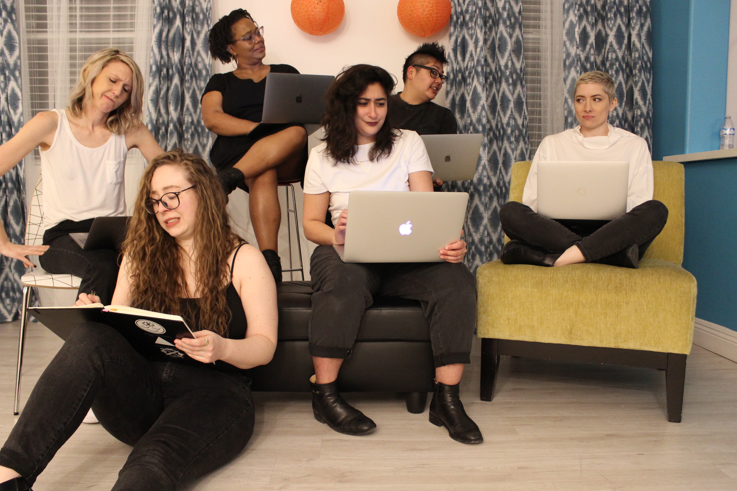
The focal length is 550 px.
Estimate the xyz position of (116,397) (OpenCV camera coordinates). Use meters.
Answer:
(-0.56, 0.34, 1.21)

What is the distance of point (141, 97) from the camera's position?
2.06m

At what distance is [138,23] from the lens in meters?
3.07

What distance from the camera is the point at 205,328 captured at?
136 centimetres

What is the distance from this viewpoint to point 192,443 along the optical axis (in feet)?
3.86

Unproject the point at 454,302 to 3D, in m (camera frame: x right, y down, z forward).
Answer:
(0.25, 0.17, 1.60)

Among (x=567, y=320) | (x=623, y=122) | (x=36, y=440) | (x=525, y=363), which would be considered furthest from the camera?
(x=623, y=122)

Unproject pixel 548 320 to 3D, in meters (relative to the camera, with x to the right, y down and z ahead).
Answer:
(0.56, 0.23, 1.72)

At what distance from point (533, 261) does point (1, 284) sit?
9.38ft

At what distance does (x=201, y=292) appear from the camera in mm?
1387

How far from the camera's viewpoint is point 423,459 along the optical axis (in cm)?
140

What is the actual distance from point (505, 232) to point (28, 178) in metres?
2.71

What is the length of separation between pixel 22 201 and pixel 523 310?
2768 mm

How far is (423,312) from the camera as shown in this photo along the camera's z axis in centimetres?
165

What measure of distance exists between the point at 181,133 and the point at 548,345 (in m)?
2.35

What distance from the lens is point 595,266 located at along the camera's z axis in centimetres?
174

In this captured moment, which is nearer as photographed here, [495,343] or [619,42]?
[495,343]

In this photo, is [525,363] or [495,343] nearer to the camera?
[495,343]

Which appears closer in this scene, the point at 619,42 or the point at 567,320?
the point at 567,320

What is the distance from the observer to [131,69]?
198 cm

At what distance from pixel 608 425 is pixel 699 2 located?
216cm

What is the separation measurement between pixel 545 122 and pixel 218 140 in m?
1.90

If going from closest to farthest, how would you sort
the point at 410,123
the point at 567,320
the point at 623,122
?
the point at 567,320 < the point at 410,123 < the point at 623,122
